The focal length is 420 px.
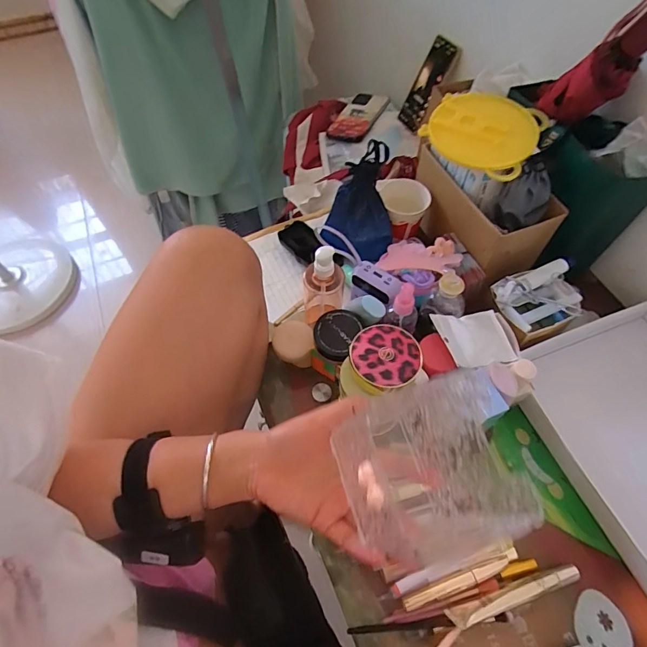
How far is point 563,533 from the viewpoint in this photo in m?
0.448

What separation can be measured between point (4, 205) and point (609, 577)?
9.240 feet

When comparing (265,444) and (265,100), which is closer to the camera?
(265,444)

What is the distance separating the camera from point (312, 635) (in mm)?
666

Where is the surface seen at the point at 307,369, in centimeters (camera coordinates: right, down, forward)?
(-2.2, 6.1, 55.1)

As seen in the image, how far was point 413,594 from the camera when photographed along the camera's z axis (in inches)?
15.92

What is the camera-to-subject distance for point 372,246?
0.603 meters

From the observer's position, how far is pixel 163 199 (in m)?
1.119

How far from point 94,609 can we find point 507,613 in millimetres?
355

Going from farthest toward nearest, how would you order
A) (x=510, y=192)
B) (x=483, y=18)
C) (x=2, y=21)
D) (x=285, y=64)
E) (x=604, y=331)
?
(x=2, y=21)
(x=483, y=18)
(x=285, y=64)
(x=604, y=331)
(x=510, y=192)

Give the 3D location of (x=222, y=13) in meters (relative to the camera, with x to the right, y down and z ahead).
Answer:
(-0.205, -0.627, 0.840)

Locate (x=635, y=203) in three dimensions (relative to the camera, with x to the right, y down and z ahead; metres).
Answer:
(0.381, -0.147, 0.507)

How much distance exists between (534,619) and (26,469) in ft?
1.552

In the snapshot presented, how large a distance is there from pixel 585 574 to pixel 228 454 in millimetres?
393

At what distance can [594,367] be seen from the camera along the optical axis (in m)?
0.553

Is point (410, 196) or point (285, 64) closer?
point (410, 196)

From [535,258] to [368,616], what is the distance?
1.582 ft

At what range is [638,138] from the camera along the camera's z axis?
0.455 m

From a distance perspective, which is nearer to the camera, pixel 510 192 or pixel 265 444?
pixel 265 444

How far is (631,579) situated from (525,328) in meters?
0.279

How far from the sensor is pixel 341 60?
117.5 centimetres

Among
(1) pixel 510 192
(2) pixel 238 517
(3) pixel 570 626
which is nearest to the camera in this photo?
(3) pixel 570 626

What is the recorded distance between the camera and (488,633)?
1.355 feet
